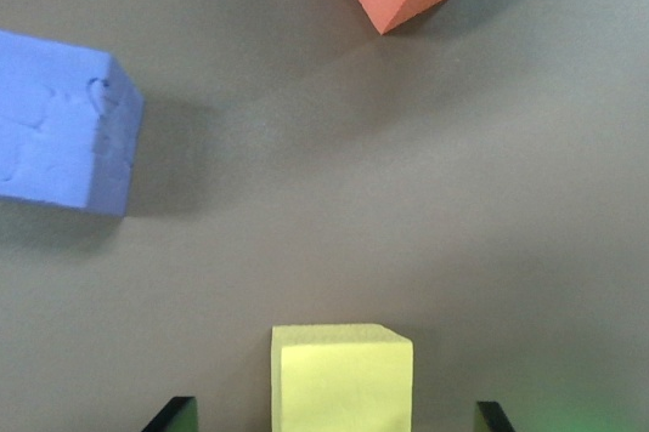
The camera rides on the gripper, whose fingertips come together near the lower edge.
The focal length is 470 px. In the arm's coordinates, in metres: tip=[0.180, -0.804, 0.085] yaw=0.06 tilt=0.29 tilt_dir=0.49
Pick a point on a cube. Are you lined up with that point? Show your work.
Cube: pixel (58, 108)
Spot straight below the gripper: (318, 396)
Gap right in the picture ≈ -0.098 m
Gap up in the picture ≈ 0.117 m
Picture right, in the arm's axes = (cos(yaw), sin(yaw)) = (cos(0.06), sin(0.06)) = (0.998, 0.060)
Picture up, in the arm's axes = (-sin(yaw), cos(yaw)) = (-0.060, 0.998)
Move = gap right × picture right + gap up × picture up = -0.098 × (0.998, 0.060) + 0.117 × (-0.060, 0.998) = (-0.105, 0.111) m
New position = tip + move = (0.180, -0.804) + (-0.105, 0.111) = (0.075, -0.693) m
Distance to move = √((-0.105)² + 0.111²) = 0.153 m
Lined up (within 0.02 m)? 0.153 ≥ 0.02, so no
